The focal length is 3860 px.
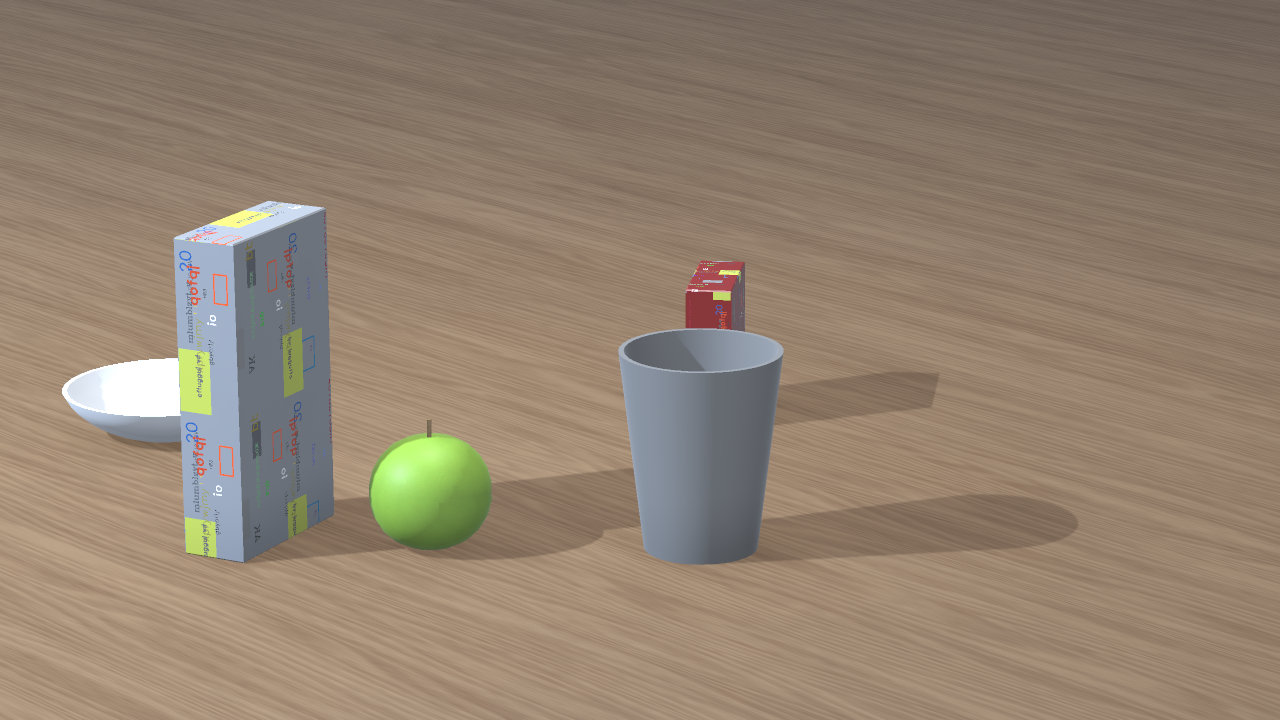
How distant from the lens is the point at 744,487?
6.936 feet

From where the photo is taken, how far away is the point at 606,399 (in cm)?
243.3

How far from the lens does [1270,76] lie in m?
3.389

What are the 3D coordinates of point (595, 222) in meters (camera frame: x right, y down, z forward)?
(-0.033, -0.103, 2.882)

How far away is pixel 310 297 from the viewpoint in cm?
215.6

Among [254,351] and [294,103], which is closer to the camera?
[254,351]

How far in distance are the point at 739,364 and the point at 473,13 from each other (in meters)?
1.579

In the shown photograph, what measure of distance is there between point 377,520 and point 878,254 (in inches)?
29.14

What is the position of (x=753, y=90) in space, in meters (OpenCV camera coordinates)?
(0.098, -0.233, 3.340)

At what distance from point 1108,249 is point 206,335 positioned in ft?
2.972

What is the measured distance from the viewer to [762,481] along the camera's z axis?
2.128 meters

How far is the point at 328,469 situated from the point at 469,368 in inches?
12.51

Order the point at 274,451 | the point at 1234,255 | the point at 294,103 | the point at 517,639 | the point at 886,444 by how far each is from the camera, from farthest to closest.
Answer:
1. the point at 294,103
2. the point at 1234,255
3. the point at 886,444
4. the point at 274,451
5. the point at 517,639

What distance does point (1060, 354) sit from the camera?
8.298 ft

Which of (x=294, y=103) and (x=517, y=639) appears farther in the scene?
(x=294, y=103)

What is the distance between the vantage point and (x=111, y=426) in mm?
2323

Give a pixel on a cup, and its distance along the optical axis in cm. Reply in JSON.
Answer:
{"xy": [700, 439], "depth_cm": 209.4}

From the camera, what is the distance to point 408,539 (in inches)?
83.82
